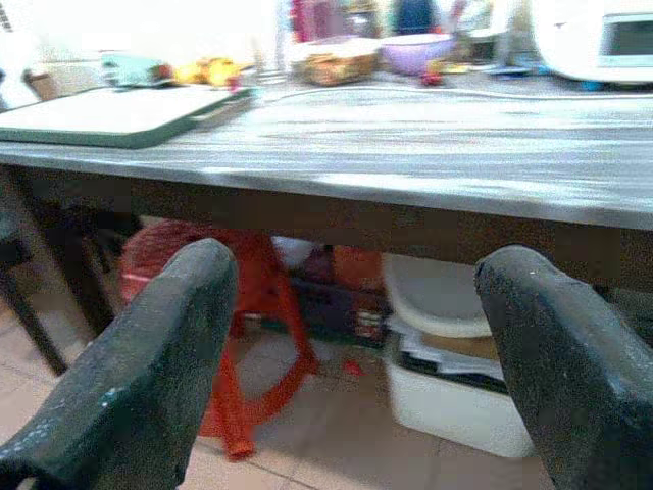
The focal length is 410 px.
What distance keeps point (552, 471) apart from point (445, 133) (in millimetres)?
445

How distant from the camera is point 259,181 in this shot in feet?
1.399

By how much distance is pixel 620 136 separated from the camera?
1.379ft

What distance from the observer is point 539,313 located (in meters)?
0.075

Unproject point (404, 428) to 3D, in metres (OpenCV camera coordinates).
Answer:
(0.167, 0.417, 0.912)

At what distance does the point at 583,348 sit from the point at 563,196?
301 mm

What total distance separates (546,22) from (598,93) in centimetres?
14.3

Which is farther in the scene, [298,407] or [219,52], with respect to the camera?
[298,407]

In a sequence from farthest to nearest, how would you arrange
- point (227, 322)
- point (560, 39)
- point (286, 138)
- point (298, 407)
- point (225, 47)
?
point (298, 407) > point (225, 47) > point (560, 39) > point (286, 138) > point (227, 322)

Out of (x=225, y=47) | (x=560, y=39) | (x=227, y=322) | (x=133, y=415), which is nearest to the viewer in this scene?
(x=133, y=415)

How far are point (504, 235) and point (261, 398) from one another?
2.253 feet

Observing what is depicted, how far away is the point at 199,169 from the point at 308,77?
422 millimetres

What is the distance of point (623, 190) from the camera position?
32.2 centimetres

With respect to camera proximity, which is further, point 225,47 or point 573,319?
point 225,47

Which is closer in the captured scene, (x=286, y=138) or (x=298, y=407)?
(x=286, y=138)

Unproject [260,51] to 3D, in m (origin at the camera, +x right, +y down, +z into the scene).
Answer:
(-0.137, -0.377, 0.839)

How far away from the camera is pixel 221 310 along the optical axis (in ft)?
0.296

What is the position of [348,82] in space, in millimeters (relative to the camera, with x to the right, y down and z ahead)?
(37, -292, 777)

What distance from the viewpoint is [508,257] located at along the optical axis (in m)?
0.093

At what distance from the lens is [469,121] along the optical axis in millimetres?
504

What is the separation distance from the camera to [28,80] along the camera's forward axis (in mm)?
956

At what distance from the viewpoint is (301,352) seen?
98.0 centimetres

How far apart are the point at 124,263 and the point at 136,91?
0.327 meters
